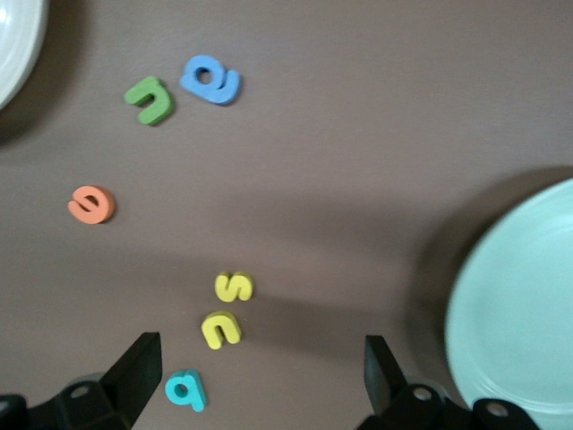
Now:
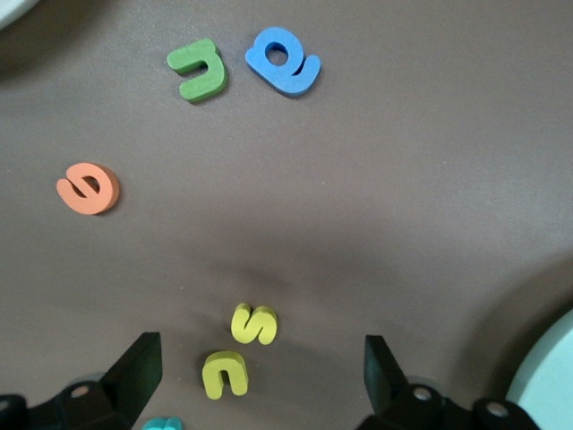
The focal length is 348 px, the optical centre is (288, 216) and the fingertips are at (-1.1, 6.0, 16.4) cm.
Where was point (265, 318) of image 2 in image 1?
[241, 280]
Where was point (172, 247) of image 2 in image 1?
[160, 238]
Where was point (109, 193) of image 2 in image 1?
[106, 205]
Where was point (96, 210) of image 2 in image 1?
[99, 219]
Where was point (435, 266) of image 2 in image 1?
[371, 220]
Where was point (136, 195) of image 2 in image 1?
[126, 203]
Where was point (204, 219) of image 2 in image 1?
[180, 212]
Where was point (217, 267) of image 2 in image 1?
[197, 247]
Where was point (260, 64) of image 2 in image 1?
[194, 85]
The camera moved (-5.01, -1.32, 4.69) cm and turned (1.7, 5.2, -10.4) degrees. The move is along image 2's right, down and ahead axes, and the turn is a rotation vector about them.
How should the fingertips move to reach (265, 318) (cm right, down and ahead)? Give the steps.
In image 1: (241, 280)
Lens distortion: small
Corrected for the turn = (241, 280) rotated by (-1.7, -5.2, 10.4) degrees = (196, 279)
Parallax in x = 196 − 265 = -69 px
Pixels from centre = 196 − 288 = -92 px
Depth = (focal length × move right − pixels from centre × move ahead) ÷ parallax = (348 × (-5.01) − (-92) × 4.69) ÷ (-69) = (-1743.48 − (-431.48)) ÷ (-69) = -1312 ÷ (-69) = 19.0 cm
Right of the camera = (x − centre x) × depth ÷ focal length = (265 − 288) × 19.0 ÷ 348 = -1.3 cm
Down from the camera = (y − centre y) × depth ÷ focal length = (318 − 216) × 19.0 ÷ 348 = 5.6 cm
From the fingertips = (right, down, depth) − fingertips = (-1.3, 5.6, 19.0) − (-1.1, 6.0, 16.4) = (-0.2, -0.4, 2.6) cm
Between the fingers? no
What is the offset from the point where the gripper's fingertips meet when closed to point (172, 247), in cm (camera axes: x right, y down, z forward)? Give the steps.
In image 1: (160, 238)
Lens distortion: small
Corrected for the turn = (160, 238) rotated by (-1.7, -5.2, 10.4) degrees = (120, 222)
Parallax in x = 120 − 172 = -52 px
Pixels from centre = 120 − 288 = -168 px
Depth = (focal length × move right − pixels from centre × move ahead) ÷ parallax = (348 × (-5.01) − (-168) × 4.69) ÷ (-52) = (-1743.48 − (-787.92)) ÷ (-52) = -955.56 ÷ (-52) = 18.4 cm
Right of the camera = (x − centre x) × depth ÷ focal length = (172 − 288) × 18.4 ÷ 348 = -6.1 cm
Down from the camera = (y − centre y) × depth ÷ focal length = (247 − 216) × 18.4 ÷ 348 = 1.6 cm
From the fingertips = (right, down, depth) − fingertips = (-6.1, 1.6, 18.4) − (-1.1, 6.0, 16.4) = (-5.0, -4.4, 2.0) cm
Between the fingers? no
